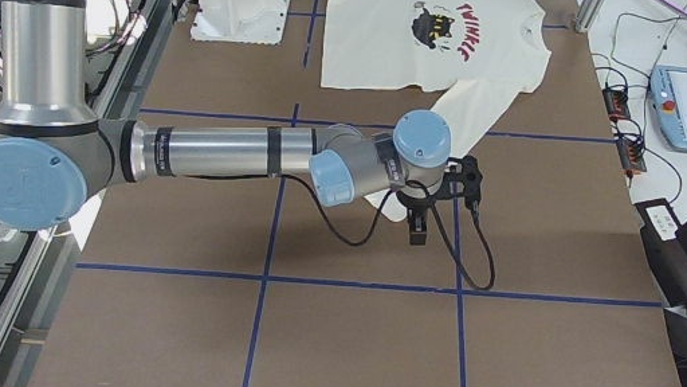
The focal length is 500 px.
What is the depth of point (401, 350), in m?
0.942
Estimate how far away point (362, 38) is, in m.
1.412
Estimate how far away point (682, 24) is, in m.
1.599
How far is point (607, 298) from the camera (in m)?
0.997
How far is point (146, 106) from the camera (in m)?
1.261
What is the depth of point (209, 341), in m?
0.949
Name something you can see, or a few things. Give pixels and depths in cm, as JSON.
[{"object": "small relay circuit board", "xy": [616, 101], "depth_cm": 137.3}, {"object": "black power adapter box", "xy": [675, 266], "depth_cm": 107.6}]
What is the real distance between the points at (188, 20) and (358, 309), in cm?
96.8
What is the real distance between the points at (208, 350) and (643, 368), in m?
0.814
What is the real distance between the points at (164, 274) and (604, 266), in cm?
91.5
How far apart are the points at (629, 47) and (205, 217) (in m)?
1.351
